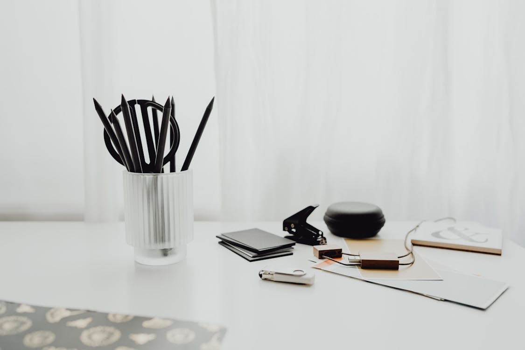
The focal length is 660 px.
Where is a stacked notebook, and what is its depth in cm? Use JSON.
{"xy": [460, 236], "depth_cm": 83.1}
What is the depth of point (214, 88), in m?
0.995
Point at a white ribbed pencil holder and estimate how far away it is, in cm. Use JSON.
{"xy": [159, 215], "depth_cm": 73.3}
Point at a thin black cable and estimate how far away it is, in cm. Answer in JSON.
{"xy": [404, 243], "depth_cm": 81.3}
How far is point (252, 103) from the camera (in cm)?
96.8
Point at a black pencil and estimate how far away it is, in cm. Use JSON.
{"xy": [130, 135], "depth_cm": 71.3}
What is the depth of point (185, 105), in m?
0.993
